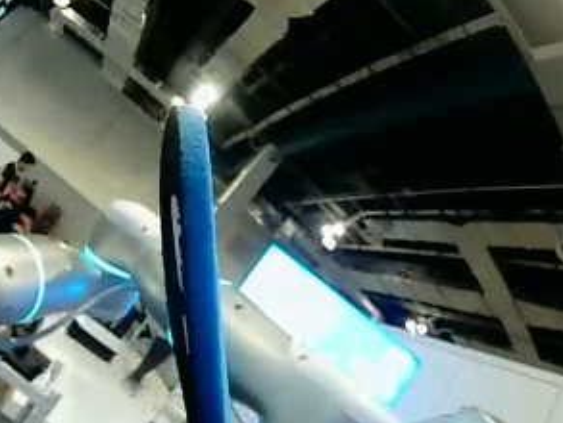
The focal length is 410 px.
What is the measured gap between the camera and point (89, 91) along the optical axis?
297.64 inches

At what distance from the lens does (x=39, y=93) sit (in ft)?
22.921

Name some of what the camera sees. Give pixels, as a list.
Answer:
- insole [196, 293]

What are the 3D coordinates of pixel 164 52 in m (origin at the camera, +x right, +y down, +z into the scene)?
(-2.128, -3.123, 7.197)

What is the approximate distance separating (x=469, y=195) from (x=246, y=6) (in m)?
4.244

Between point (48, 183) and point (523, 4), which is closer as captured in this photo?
point (523, 4)

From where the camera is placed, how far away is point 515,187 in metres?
5.011

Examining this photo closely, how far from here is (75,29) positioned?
741.4 cm

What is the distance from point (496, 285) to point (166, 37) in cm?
729.4

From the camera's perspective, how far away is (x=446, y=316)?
755.1 cm

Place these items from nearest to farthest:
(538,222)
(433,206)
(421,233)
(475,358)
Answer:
(475,358), (538,222), (433,206), (421,233)

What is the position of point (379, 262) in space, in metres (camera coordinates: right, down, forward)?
(1.995, 0.981, 8.041)

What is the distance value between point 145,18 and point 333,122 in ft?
12.814

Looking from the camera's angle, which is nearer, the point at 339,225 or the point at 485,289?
the point at 485,289

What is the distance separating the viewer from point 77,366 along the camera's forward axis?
338.4 cm

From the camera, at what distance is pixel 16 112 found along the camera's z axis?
21.868ft

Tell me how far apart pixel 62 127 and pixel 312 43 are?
5.043 metres

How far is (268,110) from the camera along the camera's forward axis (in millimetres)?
7009
